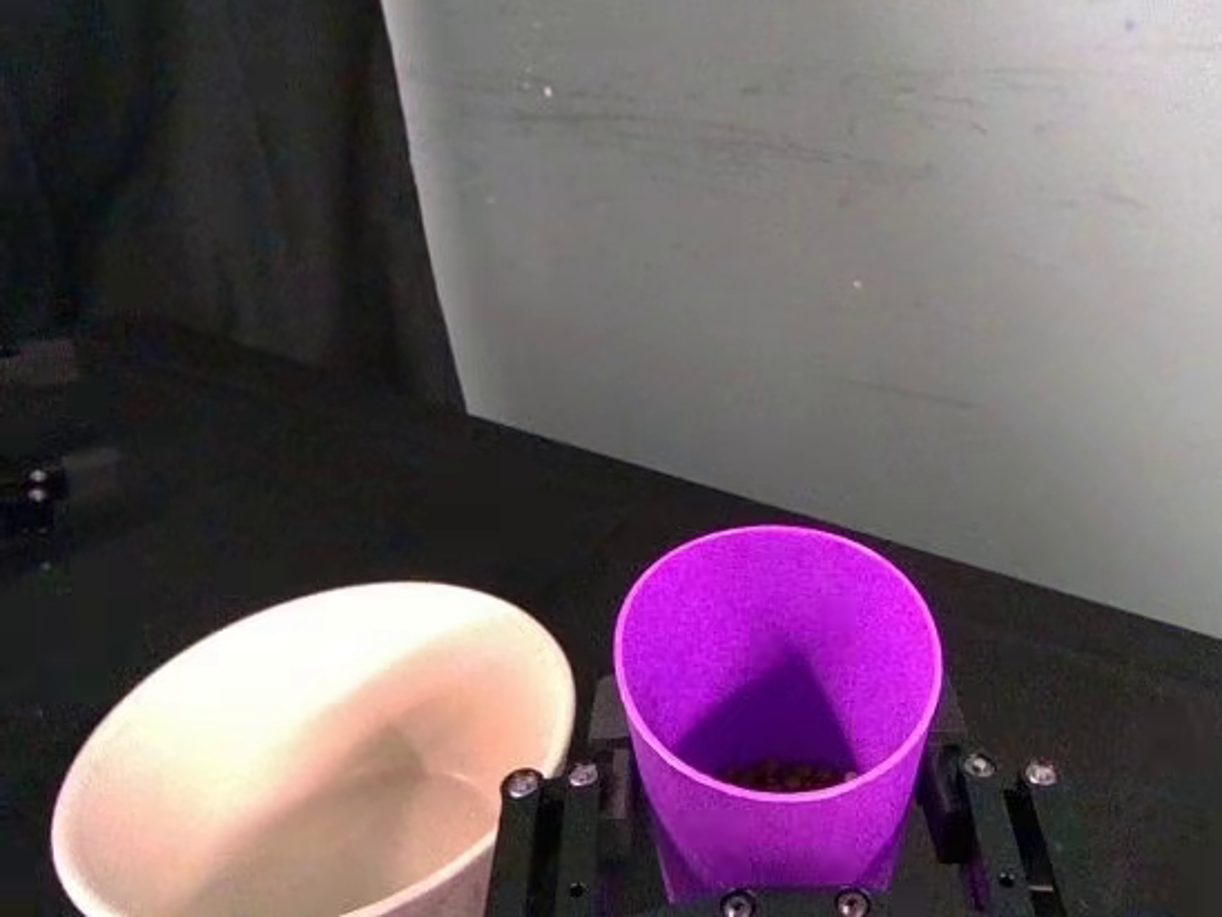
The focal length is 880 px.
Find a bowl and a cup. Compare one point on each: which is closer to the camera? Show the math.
Bowl: at (311, 741), depth: about 30.0 cm
Cup: at (779, 703), depth: about 16.9 cm
Depths: 16.9 < 30.0
Closer to the camera: cup
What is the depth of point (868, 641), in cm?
15.7
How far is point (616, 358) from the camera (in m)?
0.906
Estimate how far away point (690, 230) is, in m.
0.807
